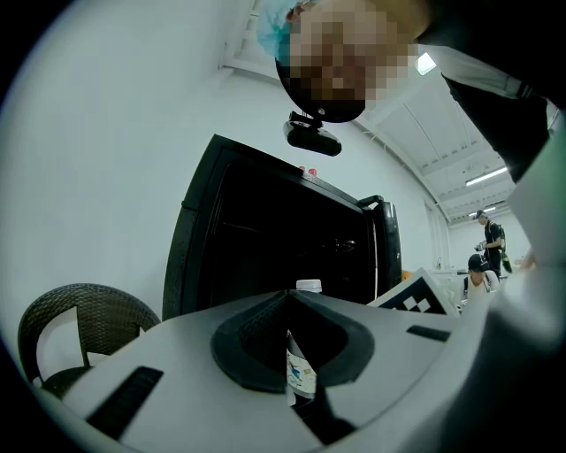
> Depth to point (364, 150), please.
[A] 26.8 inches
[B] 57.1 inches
[B]
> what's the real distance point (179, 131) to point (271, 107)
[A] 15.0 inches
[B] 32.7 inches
[B]
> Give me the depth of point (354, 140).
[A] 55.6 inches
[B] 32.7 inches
[A]
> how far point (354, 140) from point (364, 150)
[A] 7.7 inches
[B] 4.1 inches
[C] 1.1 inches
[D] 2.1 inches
[A]
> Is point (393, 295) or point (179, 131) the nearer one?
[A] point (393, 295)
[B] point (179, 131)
[A]
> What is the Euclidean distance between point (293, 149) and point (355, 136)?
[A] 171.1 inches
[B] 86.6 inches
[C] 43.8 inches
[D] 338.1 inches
[C]
